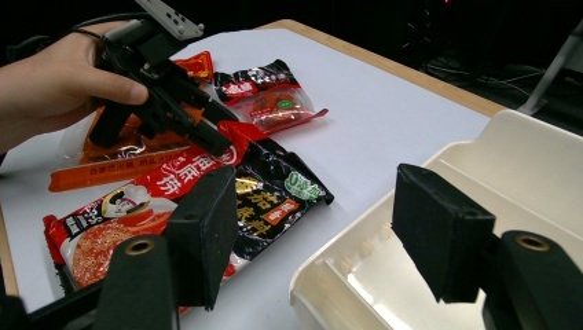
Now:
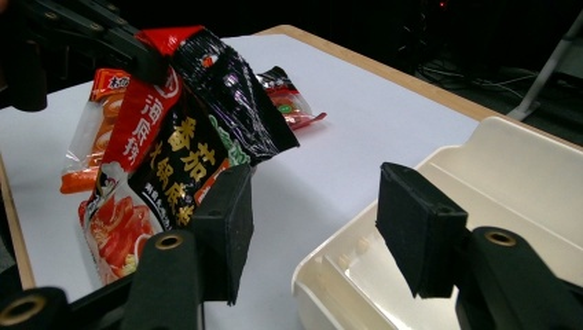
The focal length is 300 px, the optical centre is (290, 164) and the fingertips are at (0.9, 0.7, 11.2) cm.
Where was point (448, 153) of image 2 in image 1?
[459, 149]
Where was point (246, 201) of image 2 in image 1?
[228, 203]
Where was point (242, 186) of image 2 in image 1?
[223, 188]
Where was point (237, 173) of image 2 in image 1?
[219, 175]
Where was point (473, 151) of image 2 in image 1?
[485, 147]
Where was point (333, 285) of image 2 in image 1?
[334, 291]
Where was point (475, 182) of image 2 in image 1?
[486, 180]
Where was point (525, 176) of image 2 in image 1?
[543, 174]
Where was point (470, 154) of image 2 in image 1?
[482, 150]
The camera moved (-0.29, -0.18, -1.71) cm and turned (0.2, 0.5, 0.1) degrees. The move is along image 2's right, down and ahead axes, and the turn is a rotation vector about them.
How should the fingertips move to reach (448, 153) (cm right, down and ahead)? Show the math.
Same point in image 1: (459, 149)
Lens distortion: small
Without the rotation = (459, 149) rotated by (-0.2, -0.5, -0.1) degrees = (456, 150)
Shift in x = 456 - 448 = 8 px, too small to triangulate
Depth by eye: about 29.1 cm
Right of the camera = (x - centre x) * depth / focal length = (448 - 290) * 29.1 / 300 = 15.3 cm
Down from the camera = (y - centre y) * depth / focal length = (153 - 164) * 29.1 / 300 = -1.1 cm
Offset = (right, down, depth) - fingertips = (15.3, -1.1, 29.1) - (0.9, 0.7, 11.2) = (14.4, -1.8, 17.9) cm
Between the fingers? no
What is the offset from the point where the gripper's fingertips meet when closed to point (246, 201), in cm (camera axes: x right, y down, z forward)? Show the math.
Same point in image 1: (228, 203)
Lens distortion: small
Without the rotation = (228, 203) rotated by (-0.2, -0.5, -0.1) degrees = (225, 204)
Shift in x = 225 - 246 = -21 px
Pixels from centre = 225 - 290 = -65 px
Depth = (focal length * move right - pixels from centre * move ahead) / shift = (300 * (-0.29) - (-65) * (-1.71)) / (-21) = (-87 - 111.15) / (-21) = -198.15 / (-21) = 9.4 cm
Right of the camera = (x - centre x) * depth / focal length = (246 - 290) * 9.4 / 300 = -1.4 cm
Down from the camera = (y - centre y) * depth / focal length = (201 - 164) * 9.4 / 300 = 1.2 cm
Offset = (right, down, depth) - fingertips = (-1.4, 1.2, 9.4) - (0.9, 0.7, 11.2) = (-2.3, 0.5, -1.8) cm
Between the fingers? maybe
